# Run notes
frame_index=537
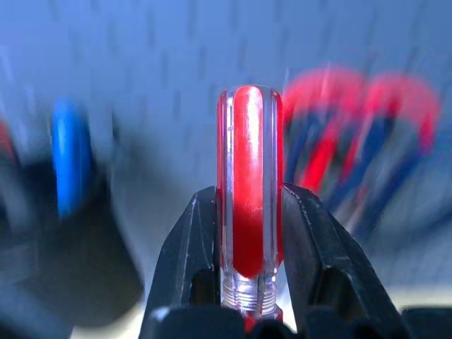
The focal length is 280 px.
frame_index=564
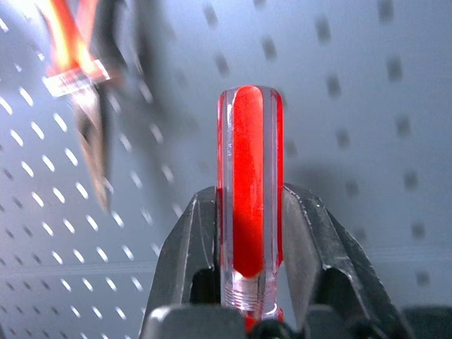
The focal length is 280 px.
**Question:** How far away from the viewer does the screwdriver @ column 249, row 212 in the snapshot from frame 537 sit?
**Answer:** 9.5 cm.

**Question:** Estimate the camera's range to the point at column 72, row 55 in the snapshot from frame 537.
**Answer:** 16.9 cm.

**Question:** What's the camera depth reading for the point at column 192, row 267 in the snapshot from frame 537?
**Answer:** 6.3 cm.

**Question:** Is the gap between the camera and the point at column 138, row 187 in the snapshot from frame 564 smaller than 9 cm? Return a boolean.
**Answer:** False

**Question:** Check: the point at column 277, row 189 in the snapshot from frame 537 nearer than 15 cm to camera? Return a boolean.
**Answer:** True

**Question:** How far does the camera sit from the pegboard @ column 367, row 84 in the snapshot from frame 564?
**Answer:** 12.2 cm.

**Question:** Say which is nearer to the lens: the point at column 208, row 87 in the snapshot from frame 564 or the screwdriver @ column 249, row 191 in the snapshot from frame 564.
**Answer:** The screwdriver @ column 249, row 191 in the snapshot from frame 564.

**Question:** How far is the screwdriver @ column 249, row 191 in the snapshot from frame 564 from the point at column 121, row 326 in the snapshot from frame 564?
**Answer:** 17.6 cm.

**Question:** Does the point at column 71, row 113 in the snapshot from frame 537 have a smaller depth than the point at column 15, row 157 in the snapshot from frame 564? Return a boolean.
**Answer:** True

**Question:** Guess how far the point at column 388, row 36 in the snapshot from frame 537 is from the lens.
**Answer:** 14.8 cm.

